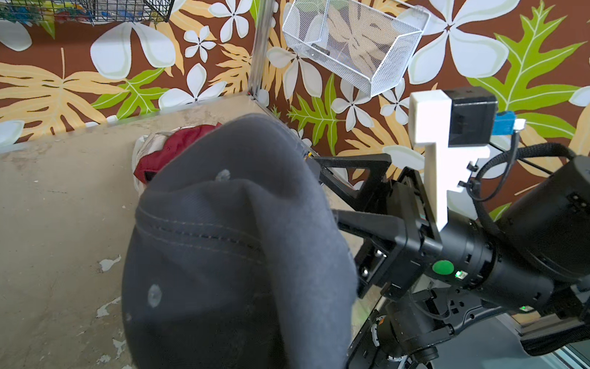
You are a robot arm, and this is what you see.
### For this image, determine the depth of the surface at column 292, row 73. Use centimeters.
79.7

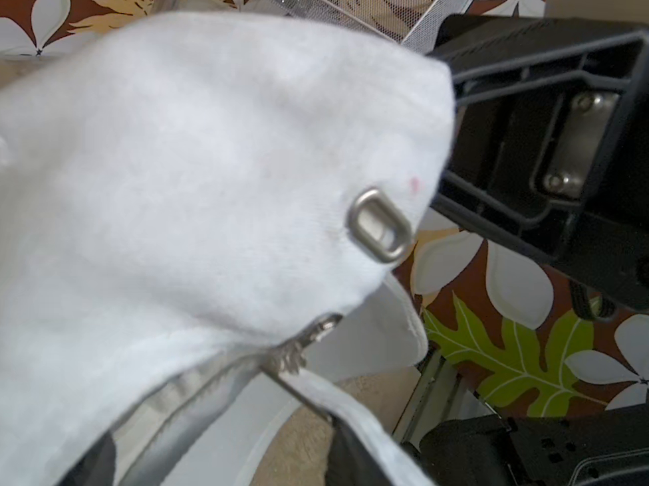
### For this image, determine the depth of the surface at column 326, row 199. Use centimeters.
8.7

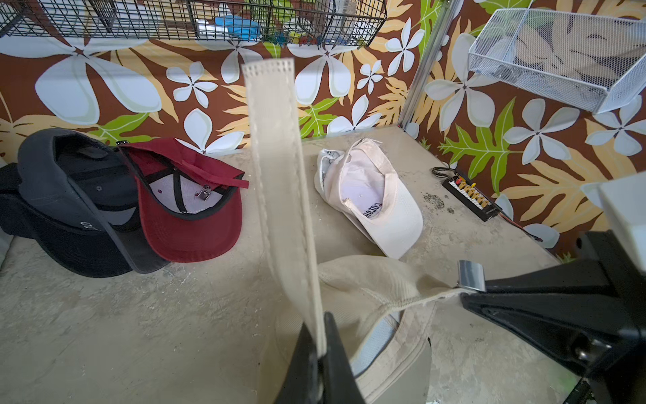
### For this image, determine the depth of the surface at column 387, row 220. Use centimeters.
48.3

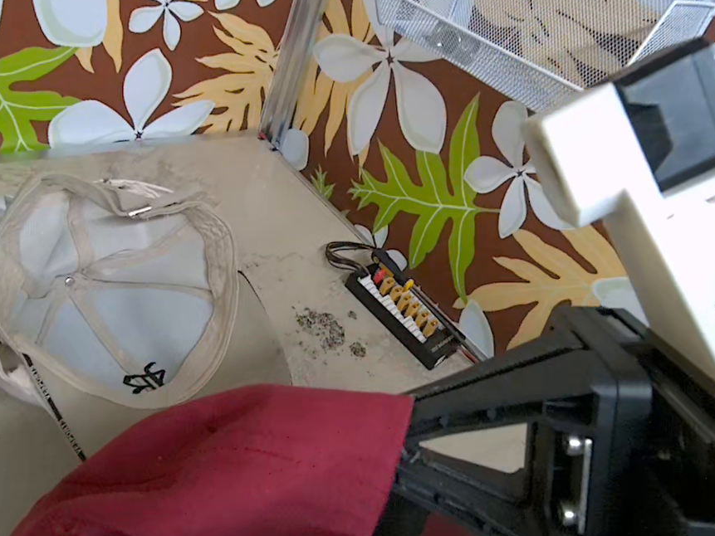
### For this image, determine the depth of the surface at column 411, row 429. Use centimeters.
17.6

